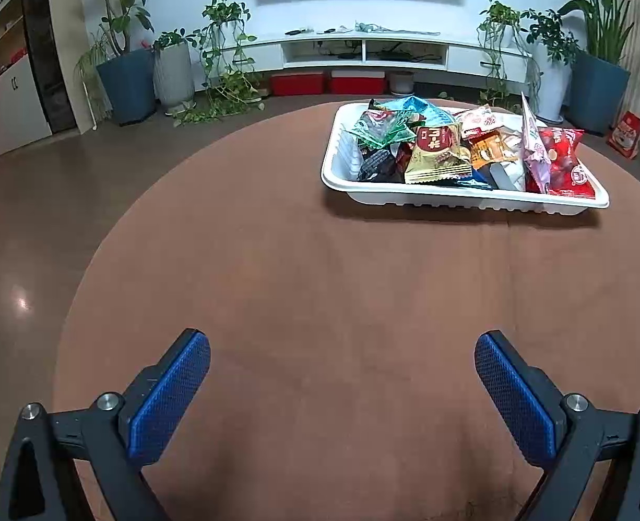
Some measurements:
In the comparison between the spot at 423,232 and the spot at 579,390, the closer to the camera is the spot at 579,390.
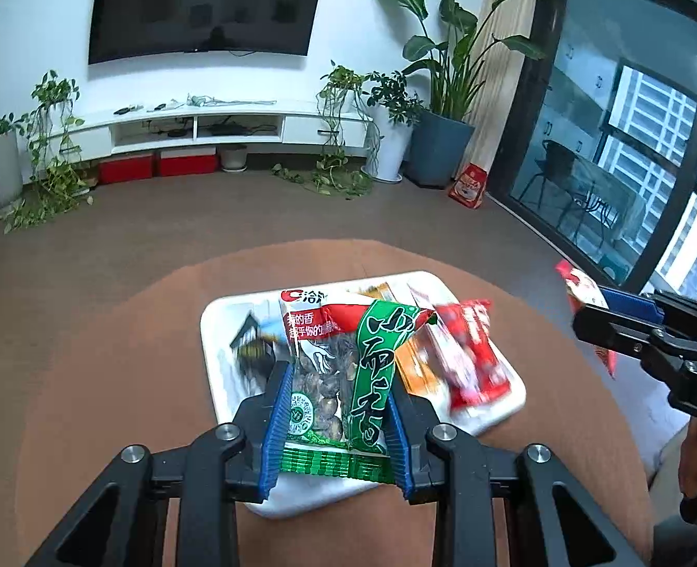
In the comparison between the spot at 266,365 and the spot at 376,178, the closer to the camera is the spot at 266,365.
